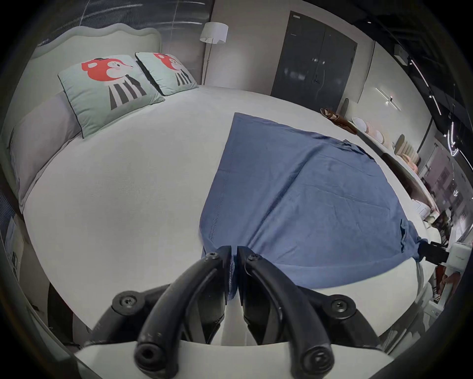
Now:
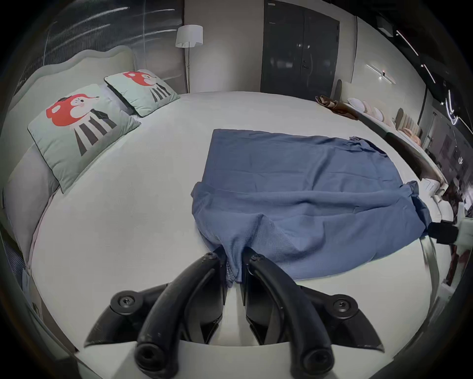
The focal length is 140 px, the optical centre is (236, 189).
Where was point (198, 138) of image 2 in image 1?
[221, 116]
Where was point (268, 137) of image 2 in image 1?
[277, 125]
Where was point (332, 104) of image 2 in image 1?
[334, 116]
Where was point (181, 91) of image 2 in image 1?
[198, 82]
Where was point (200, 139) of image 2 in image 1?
[223, 117]
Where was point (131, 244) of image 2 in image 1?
[165, 167]
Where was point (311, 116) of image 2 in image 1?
[313, 121]
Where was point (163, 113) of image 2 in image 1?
[185, 96]
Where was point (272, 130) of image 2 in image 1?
[280, 122]
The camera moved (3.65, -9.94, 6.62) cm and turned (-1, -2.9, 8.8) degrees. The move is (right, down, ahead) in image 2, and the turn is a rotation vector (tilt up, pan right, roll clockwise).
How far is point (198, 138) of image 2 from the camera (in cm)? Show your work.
Match in image 1: (221, 116)
Lens distortion: too large to triangulate
Estimated depth ~ 34.2 cm
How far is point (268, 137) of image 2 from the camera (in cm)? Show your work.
Match in image 1: (277, 125)
Lens distortion: too large to triangulate
Estimated depth ~ 33.4 cm
